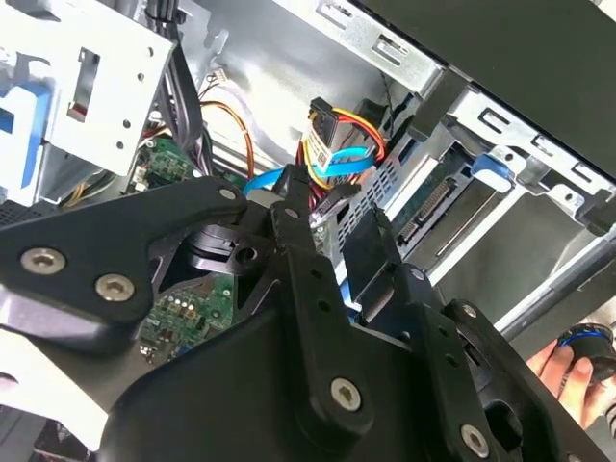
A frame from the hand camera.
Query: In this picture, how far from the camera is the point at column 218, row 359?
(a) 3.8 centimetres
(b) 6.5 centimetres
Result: b
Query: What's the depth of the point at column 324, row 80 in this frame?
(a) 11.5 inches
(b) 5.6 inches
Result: a
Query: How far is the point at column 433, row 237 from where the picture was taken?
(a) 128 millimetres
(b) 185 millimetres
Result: b
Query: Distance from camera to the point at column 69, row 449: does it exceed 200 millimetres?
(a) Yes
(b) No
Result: a
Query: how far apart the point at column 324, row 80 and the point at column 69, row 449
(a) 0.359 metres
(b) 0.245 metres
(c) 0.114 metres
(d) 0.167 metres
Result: a
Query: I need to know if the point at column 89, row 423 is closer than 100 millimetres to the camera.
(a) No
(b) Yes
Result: b
